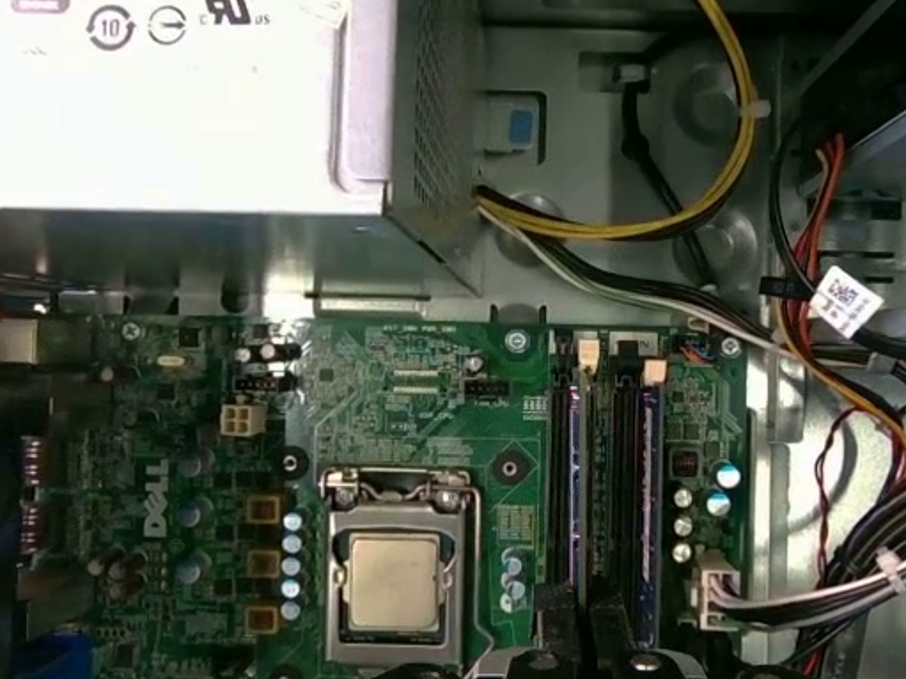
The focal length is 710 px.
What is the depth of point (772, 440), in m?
0.245
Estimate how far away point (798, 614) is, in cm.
18.4
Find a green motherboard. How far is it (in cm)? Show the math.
Pixel: (279, 481)
Opposite edges: (62, 536), (747, 536)
Size in pixels = 747 − 62 = 685 px
Real size ≈ 23.3 cm
Distance = focal length × real size ÷ size in pixels = 710 × 23.3 ÷ 685 = 24.2 cm
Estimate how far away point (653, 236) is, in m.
0.220
